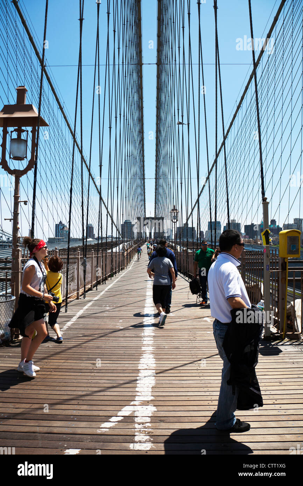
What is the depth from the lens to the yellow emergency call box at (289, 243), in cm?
423.8
